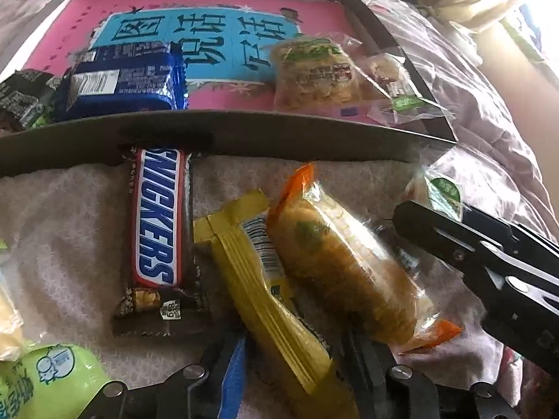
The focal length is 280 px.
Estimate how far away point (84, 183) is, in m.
0.09
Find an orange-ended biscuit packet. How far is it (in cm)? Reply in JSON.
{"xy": [344, 263], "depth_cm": 9.9}
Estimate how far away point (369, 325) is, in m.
0.10
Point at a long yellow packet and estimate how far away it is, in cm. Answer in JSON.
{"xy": [272, 299], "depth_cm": 9.6}
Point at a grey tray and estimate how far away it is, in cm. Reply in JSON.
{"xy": [263, 136], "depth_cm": 11.4}
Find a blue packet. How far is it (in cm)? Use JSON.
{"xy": [122, 82], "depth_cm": 9.0}
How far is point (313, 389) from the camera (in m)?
0.09
